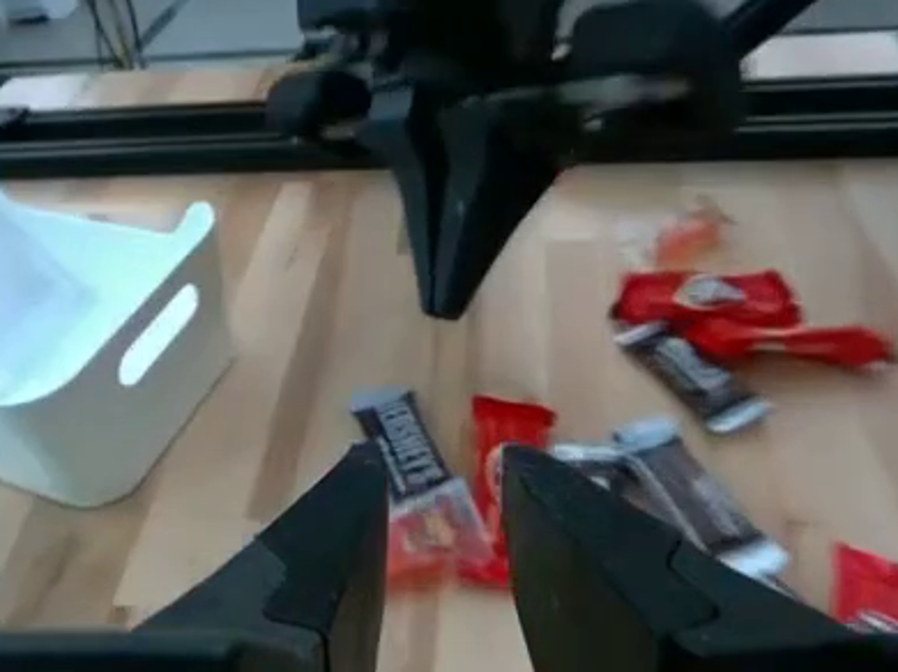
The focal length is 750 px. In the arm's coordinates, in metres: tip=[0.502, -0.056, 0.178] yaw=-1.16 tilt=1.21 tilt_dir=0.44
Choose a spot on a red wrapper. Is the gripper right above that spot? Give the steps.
Red wrapper: at (889, 594)
Spot straight below the gripper: below the picture
Offset right in the picture ≈ 0.151 m
Offset up in the picture ≈ 0.064 m
Picture right, in the arm's axes = (cos(yaw), sin(yaw)) = (cos(-1.16), sin(-1.16)) = (0.399, -0.917)
Picture up, in the arm's axes = (-sin(yaw), cos(yaw)) = (0.917, 0.399)
Move = offset right × picture right + offset up × picture up = 0.151 × (0.399, -0.917) + 0.064 × (0.917, 0.399) = (0.119, -0.113) m
New position = tip + move = (0.502, -0.056) + (0.119, -0.113) = (0.621, -0.169) m
Distance to move = √(0.119² + (-0.113)²) = 0.164 m
Lined up (within 0.02 m)? 0.164 ≥ 0.02, so no
